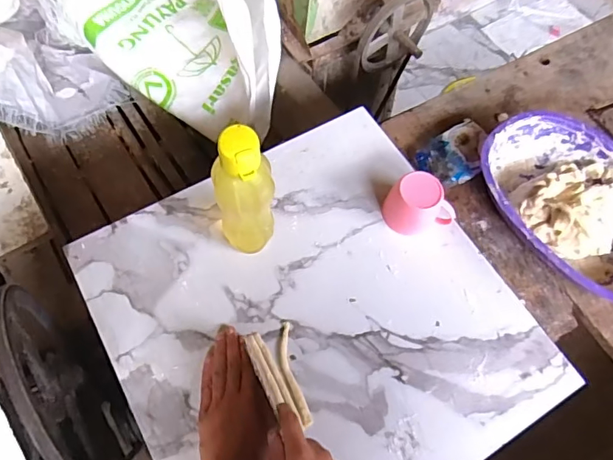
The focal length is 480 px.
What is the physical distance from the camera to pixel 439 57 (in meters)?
2.015

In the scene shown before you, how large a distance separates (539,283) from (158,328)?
525mm

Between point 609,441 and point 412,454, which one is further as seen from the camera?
point 609,441

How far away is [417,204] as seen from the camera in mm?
633

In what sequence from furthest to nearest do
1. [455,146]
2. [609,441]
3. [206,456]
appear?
[609,441], [455,146], [206,456]

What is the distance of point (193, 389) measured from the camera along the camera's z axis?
572 mm

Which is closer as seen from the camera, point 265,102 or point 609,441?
point 265,102

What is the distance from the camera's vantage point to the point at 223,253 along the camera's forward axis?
0.645m

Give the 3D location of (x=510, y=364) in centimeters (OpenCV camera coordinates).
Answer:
(25.8, 17.0, 61.7)

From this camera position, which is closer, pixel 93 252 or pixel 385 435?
pixel 385 435

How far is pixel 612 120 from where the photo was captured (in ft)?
2.644

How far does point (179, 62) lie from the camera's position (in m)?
1.069

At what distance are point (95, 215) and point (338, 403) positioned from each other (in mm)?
751

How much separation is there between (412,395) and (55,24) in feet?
3.884

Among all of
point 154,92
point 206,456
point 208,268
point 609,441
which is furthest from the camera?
point 609,441

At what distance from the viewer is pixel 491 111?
0.814 metres

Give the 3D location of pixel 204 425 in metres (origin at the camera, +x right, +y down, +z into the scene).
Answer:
(-0.117, 0.221, 0.539)

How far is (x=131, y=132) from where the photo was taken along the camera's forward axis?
3.839ft

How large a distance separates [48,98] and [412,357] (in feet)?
3.432

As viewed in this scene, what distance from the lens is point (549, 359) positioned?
0.622 metres

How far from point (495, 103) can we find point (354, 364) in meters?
0.515

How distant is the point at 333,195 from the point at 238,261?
172mm

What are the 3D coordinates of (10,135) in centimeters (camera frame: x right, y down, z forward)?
(-71.9, -22.8, 113.7)
